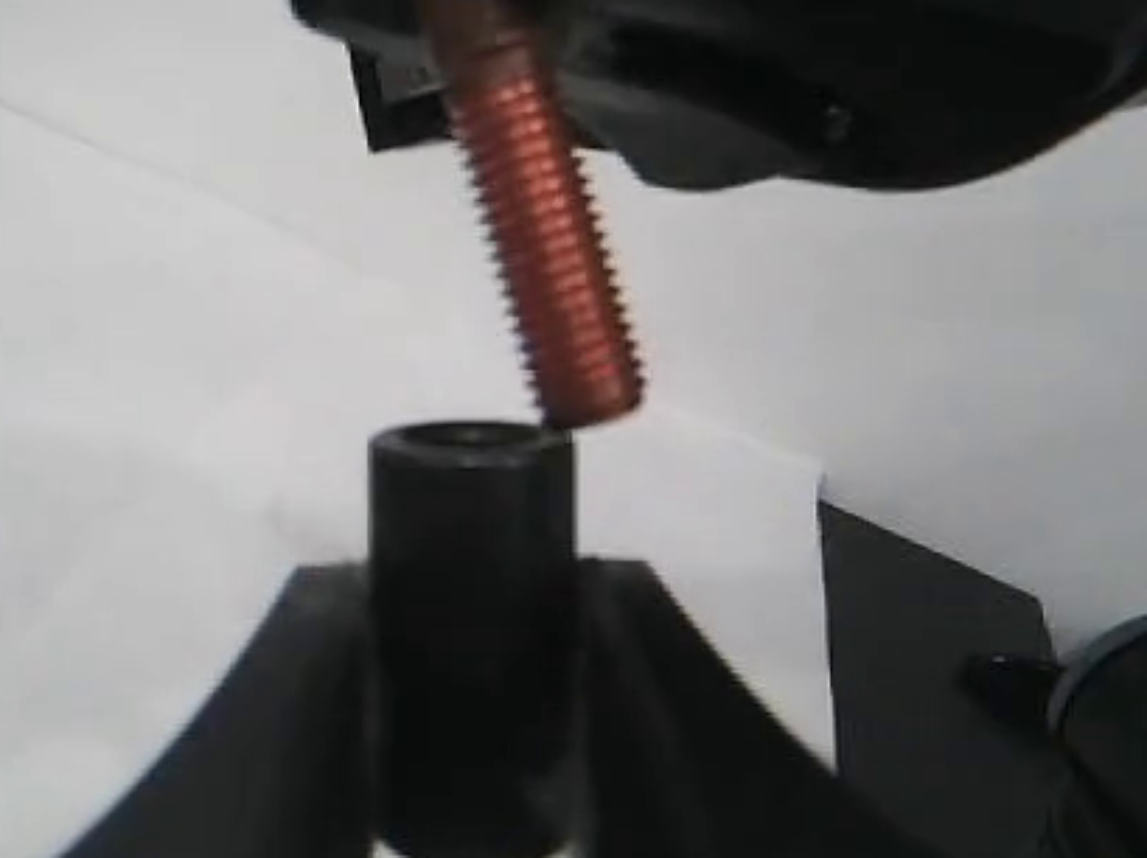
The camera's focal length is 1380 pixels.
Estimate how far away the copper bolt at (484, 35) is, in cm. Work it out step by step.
Real size ≈ 1.0 cm
Opposite edges: (433, 52), (532, 21)
Apparent size = √((532 − 433)² + (52 − 21)²) = 104 px
Distance from the camera = focal length × real size / apparent size = 1380 × 1.0 / 104 = 13.3 cm
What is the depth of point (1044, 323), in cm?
61.6
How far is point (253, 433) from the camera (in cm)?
56.3
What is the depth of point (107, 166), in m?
0.70
